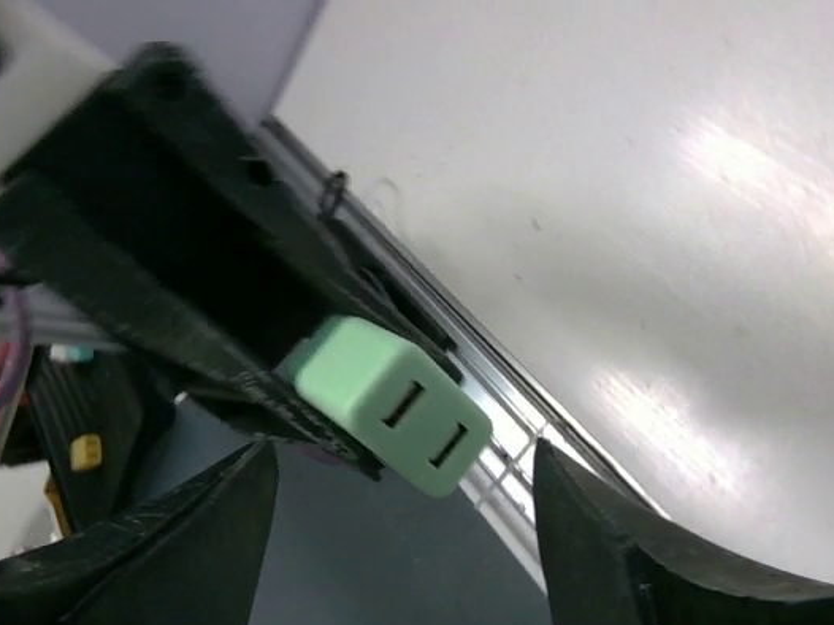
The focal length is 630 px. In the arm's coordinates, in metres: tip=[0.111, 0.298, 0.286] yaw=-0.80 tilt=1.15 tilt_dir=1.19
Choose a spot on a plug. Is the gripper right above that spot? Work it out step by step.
Plug: pixel (373, 381)
Spot straight below the gripper: (417, 454)
Error right in the picture ≈ 0.000 m
Error up in the picture ≈ 0.018 m
Picture right, in the arm's axes = (cos(yaw), sin(yaw)) = (cos(-0.80), sin(-0.80)) = (0.697, -0.717)
Picture up, in the arm's axes = (-sin(yaw), cos(yaw)) = (0.717, 0.697)
Move = error right × picture right + error up × picture up = 0.000 × (0.697, -0.717) + 0.018 × (0.717, 0.697) = (0.013, 0.013) m
Target = tip + move = (0.111, 0.298) + (0.013, 0.013) = (0.124, 0.311) m
Length of the move = √(0.013² + 0.013²) = 0.018 m
Lined up (within 0.02 m)? 0.018 < 0.02, so yes
